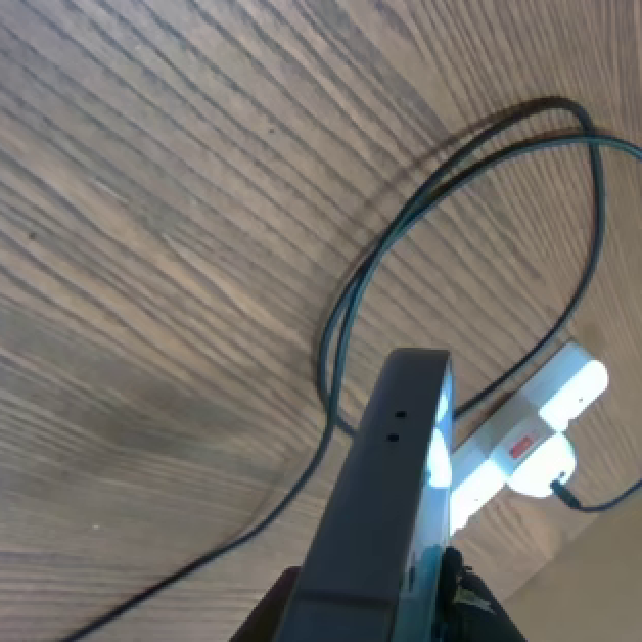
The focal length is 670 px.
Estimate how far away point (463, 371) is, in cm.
42.6
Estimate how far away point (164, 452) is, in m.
0.326
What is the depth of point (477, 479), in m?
0.480
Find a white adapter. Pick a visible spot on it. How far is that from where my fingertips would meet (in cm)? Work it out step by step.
Where the fingertips would meet: pixel (377, 604), depth: about 9.5 cm
White adapter: pixel (516, 452), depth: about 45.1 cm
Ahead = object depth - fingertip depth = 45.1 - 9.5 = 35.6 cm
Right of the fingertips: about 9.0 cm
Down from the fingertips: about 2.3 cm
Straight-line distance = sqrt(ahead^2 + right^2 + down^2) = sqrt(35.6^2 + 9.0^2 + 2.3^2) = 36.8 cm
